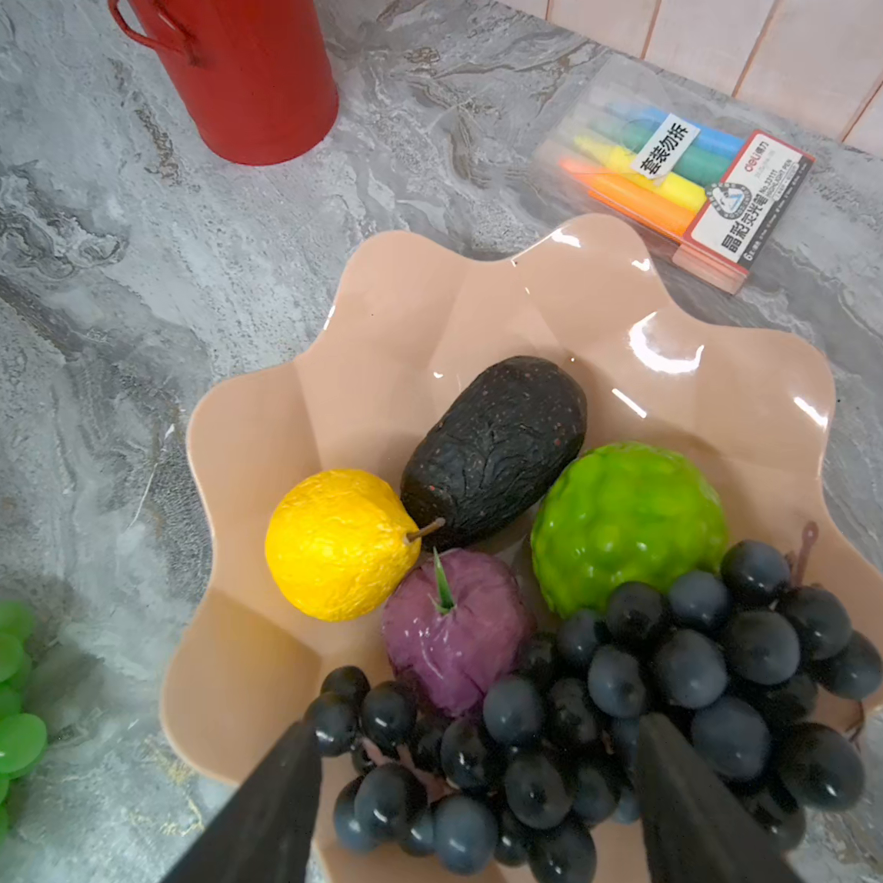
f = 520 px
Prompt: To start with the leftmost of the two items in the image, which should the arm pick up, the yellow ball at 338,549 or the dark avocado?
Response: The yellow ball

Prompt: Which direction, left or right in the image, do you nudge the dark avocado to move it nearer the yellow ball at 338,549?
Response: Left

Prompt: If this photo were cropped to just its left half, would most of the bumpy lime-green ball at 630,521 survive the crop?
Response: No

